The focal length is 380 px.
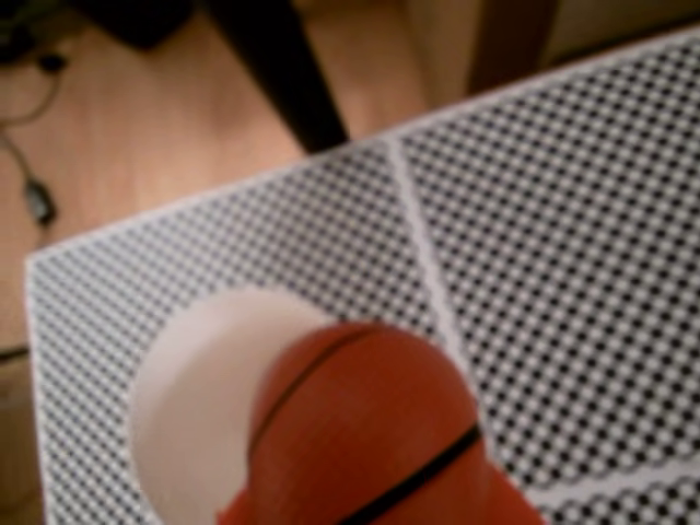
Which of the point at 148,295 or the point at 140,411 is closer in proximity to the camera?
the point at 140,411

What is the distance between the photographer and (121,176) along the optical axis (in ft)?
2.978

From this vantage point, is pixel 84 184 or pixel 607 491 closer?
pixel 607 491

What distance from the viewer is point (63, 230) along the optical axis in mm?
929

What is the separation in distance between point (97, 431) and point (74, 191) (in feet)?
3.004

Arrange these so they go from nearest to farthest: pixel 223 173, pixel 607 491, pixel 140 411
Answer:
pixel 140 411 → pixel 607 491 → pixel 223 173

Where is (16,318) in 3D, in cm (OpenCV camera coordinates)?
(-81.8, 12.6, 93.1)

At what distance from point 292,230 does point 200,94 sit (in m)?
0.817

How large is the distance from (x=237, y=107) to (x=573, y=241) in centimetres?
83.1

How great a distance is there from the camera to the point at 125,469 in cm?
22.9

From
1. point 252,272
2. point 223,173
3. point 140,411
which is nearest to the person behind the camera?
point 140,411

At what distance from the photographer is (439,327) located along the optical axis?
0.204m

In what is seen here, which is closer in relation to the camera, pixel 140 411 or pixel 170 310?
pixel 140 411

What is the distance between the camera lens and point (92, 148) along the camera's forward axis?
942 millimetres

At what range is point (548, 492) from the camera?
0.593ft

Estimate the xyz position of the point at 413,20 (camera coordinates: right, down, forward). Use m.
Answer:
(0.121, -0.454, 0.698)

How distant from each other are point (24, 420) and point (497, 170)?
3.997 feet

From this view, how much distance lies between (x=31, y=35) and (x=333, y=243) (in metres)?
1.389

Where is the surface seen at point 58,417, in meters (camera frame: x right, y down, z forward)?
(-0.188, 0.097, 0.245)

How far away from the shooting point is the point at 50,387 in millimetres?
250

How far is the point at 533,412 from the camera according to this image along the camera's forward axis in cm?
18.8

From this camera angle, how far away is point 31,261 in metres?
0.271

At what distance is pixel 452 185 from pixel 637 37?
335mm
